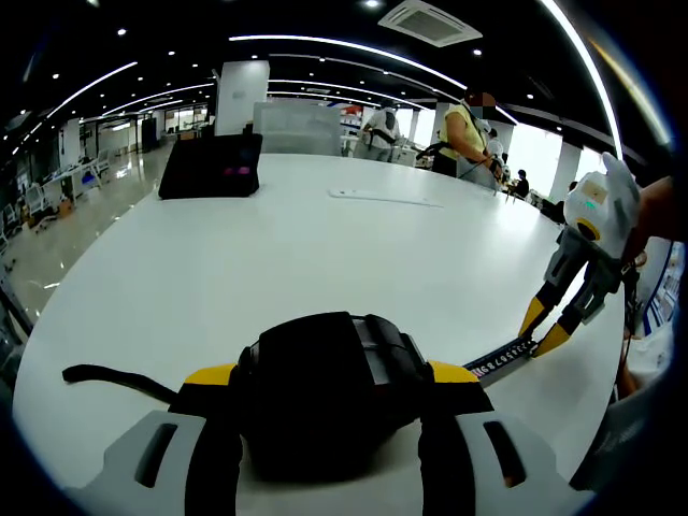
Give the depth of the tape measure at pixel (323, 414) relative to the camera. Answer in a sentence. I'd say 5.8 centimetres.
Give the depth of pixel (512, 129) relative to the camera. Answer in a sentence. I'd say 391.1 centimetres.
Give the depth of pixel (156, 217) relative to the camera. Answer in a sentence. I'd say 30.5 centimetres.
